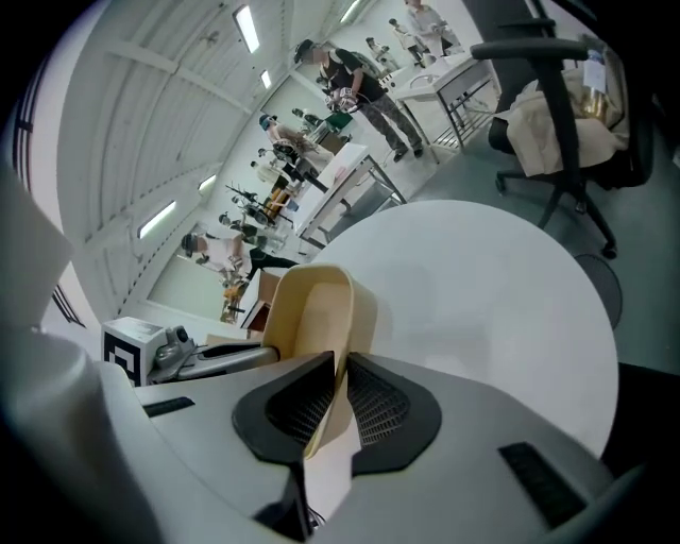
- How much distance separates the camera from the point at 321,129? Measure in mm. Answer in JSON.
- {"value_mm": 2294}
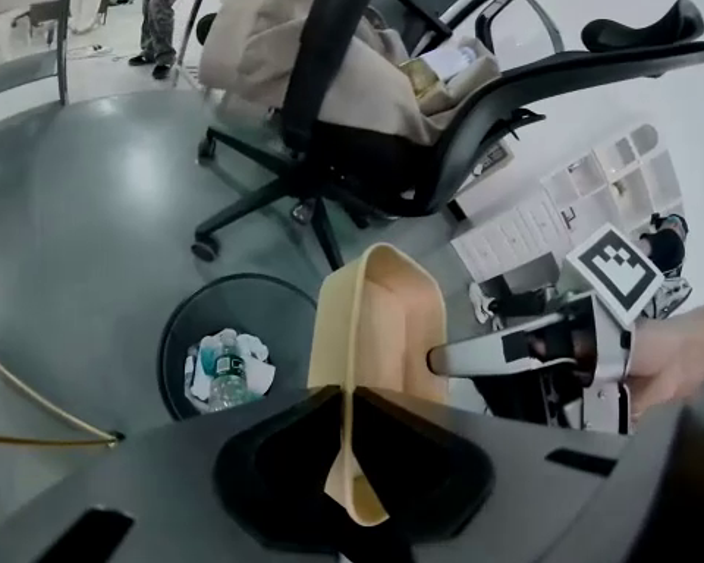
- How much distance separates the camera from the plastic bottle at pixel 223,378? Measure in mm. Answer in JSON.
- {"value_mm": 308}
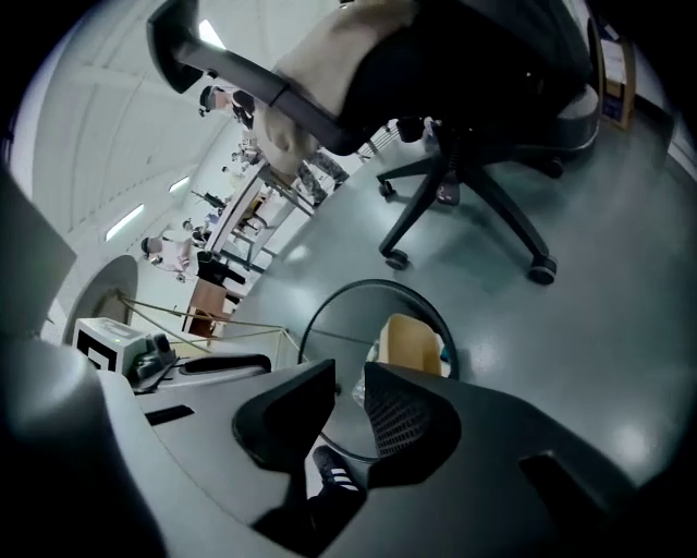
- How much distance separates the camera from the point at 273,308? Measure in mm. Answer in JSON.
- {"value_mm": 951}
